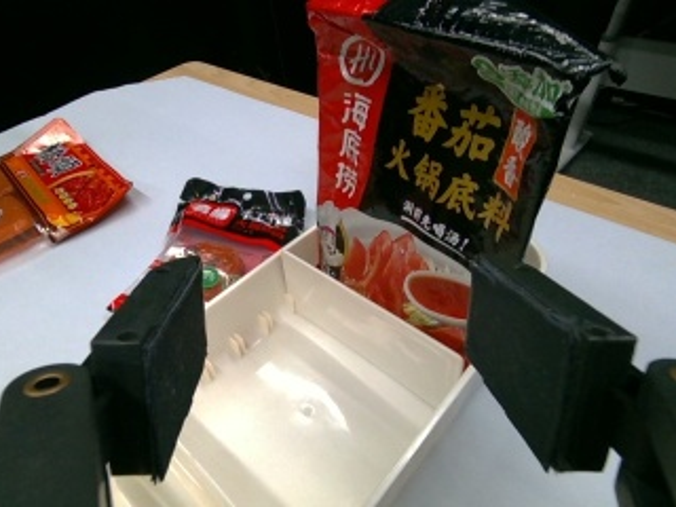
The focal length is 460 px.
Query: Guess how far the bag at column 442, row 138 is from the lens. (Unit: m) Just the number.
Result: 0.206
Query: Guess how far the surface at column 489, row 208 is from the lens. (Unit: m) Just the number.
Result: 0.198
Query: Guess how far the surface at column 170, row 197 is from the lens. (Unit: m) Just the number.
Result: 0.428
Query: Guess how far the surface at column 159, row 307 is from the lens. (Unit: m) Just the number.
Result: 0.075
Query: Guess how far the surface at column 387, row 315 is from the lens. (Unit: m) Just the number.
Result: 0.245
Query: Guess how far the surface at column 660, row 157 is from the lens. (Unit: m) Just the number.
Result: 1.699
